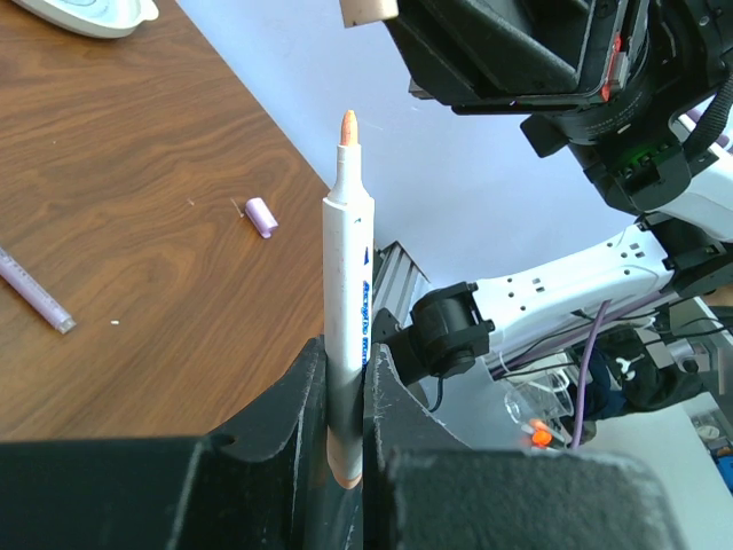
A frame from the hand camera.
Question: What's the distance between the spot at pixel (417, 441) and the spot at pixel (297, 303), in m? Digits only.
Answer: 0.43

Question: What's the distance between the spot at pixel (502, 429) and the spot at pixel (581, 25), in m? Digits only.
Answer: 0.71

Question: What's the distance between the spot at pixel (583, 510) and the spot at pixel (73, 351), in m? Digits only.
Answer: 0.33

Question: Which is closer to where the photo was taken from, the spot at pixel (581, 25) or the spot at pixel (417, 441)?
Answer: spot at pixel (417, 441)

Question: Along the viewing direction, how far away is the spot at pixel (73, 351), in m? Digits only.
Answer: 0.29

